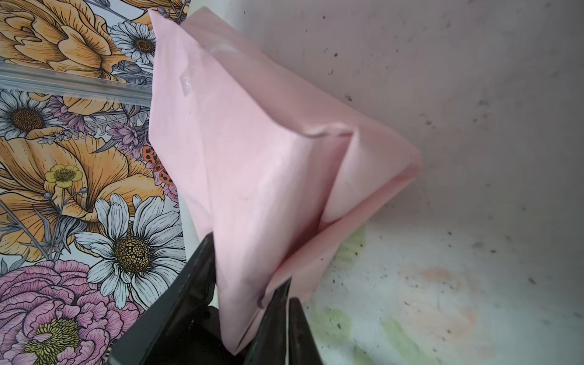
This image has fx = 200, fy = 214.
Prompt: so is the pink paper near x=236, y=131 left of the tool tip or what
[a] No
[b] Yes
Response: [b] Yes

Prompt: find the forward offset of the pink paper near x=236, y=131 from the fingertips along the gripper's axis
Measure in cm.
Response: 1.2 centimeters

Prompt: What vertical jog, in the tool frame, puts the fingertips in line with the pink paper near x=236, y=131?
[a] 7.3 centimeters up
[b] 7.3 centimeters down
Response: [a] 7.3 centimeters up

